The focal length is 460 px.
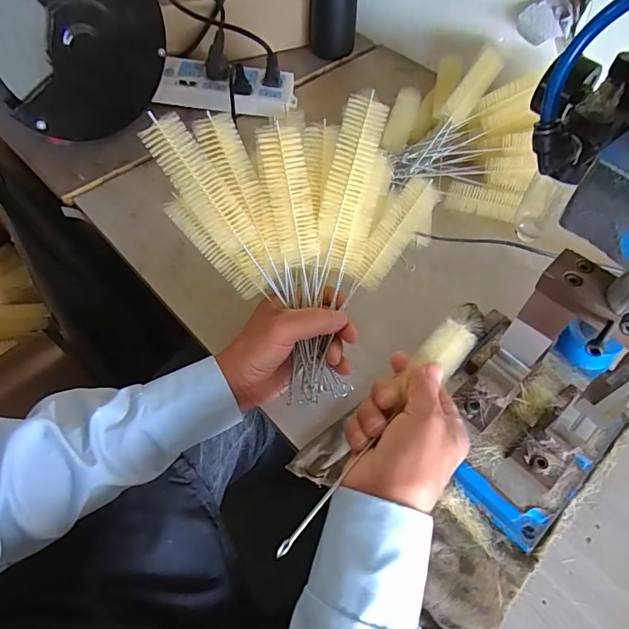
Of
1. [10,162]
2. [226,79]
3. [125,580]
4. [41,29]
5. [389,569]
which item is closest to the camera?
[389,569]

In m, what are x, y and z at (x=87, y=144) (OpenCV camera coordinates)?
(-0.323, -0.241, 0.661)

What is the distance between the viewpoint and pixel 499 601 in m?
0.346

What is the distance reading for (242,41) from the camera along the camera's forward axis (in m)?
0.730

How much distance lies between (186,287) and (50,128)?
28.1 cm

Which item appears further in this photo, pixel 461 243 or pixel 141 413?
pixel 461 243

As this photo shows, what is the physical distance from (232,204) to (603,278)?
0.942 ft

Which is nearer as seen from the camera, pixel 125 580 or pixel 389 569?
pixel 389 569

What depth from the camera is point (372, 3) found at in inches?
32.51

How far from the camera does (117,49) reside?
0.589 meters

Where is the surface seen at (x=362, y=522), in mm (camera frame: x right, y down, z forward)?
(30, 131, 281)

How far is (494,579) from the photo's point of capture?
35.5 centimetres

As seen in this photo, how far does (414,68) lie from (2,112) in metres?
0.607

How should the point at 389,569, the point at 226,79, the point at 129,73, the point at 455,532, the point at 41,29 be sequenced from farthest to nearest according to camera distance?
the point at 226,79 > the point at 129,73 > the point at 41,29 > the point at 455,532 > the point at 389,569

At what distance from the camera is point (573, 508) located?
395 mm

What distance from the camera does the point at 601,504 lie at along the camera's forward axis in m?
0.400

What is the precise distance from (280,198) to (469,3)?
0.636m

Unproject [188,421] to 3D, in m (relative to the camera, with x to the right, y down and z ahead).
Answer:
(-0.110, 0.094, 0.398)

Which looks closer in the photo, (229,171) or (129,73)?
(229,171)

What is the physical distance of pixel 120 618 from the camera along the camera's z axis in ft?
1.308

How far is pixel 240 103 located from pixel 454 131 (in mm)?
311

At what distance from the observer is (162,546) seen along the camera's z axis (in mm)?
449

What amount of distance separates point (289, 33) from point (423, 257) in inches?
19.65
